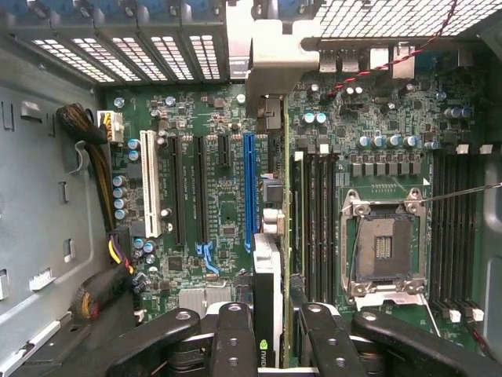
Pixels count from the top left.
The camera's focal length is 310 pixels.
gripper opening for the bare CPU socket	4.8cm
